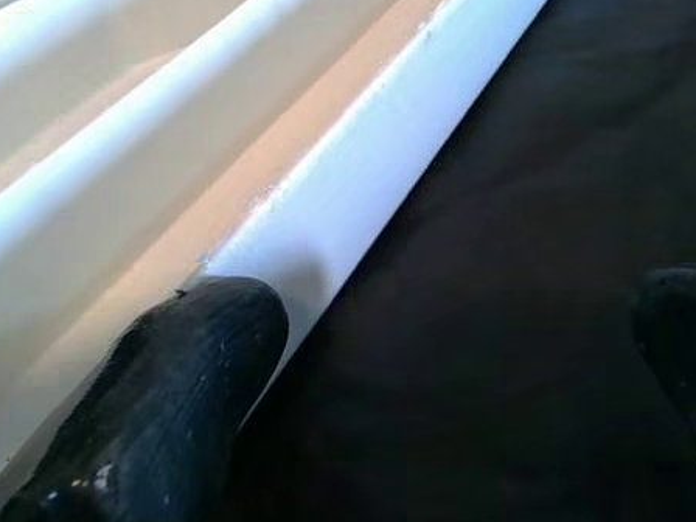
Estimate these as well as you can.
From where the camera is, is point (650, 36) the more distant one compared to point (465, 409)? yes
How far would I have to move to get from point (513, 432) to point (515, 240) in a straight line? No need to be exact. approx. 2 inches
Quick one: depth of point (302, 468)? No need to be exact. approx. 4 inches
Of point (218, 264) and point (515, 240), which has the smaller depth? point (218, 264)
which is deeper point (121, 350) or point (513, 432) point (513, 432)
Work out how far point (465, 409) is from point (218, 264). No need to be exact. approx. 2 inches
